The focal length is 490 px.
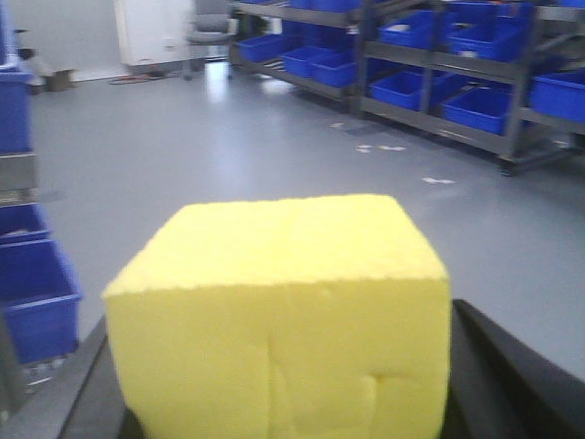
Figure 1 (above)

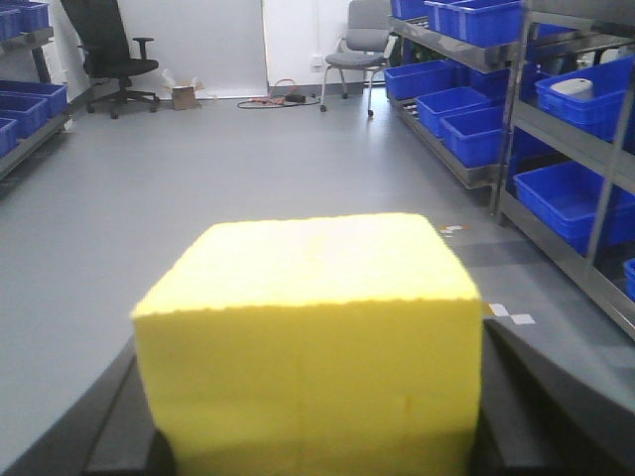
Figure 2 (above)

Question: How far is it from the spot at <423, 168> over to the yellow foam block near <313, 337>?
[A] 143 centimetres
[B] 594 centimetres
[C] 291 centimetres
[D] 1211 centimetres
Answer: C

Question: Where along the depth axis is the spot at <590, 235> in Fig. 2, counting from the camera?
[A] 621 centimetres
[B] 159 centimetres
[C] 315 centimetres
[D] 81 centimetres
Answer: B

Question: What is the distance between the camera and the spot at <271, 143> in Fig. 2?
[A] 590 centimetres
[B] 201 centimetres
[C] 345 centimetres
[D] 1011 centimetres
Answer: C

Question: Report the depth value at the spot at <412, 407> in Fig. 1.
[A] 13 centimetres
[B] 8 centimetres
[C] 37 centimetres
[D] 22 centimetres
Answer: B

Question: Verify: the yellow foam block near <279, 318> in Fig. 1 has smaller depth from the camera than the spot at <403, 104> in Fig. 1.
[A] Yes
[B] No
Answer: A

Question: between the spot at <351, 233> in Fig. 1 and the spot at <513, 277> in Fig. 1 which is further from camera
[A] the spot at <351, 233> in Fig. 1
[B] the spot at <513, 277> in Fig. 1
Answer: B

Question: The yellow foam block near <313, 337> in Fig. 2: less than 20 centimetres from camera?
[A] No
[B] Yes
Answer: B

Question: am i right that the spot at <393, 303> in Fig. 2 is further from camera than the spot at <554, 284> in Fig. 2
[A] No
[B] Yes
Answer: A

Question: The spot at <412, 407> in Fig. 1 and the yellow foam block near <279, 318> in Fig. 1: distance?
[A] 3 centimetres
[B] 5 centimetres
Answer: A

